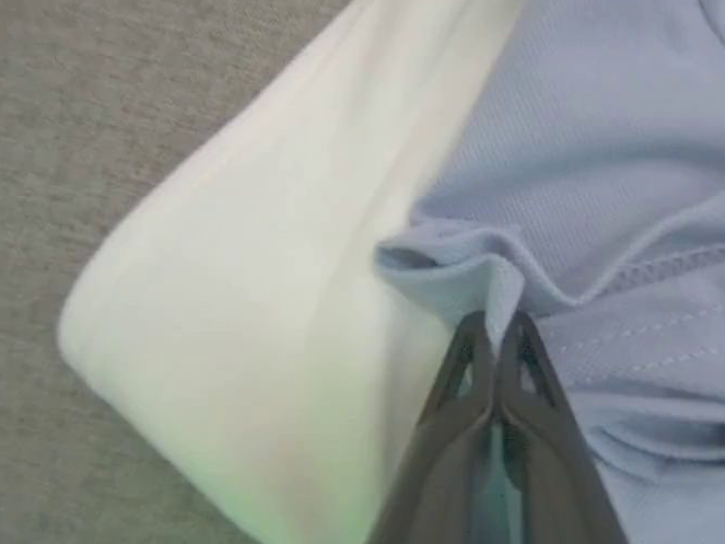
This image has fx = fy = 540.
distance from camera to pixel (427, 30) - 13.0cm
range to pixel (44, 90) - 13.5cm
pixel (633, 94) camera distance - 12.0cm
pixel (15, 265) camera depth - 12.3cm
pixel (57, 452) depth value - 11.3cm
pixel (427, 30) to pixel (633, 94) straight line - 5.2cm
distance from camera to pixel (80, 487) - 11.2cm
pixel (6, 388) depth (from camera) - 11.6cm
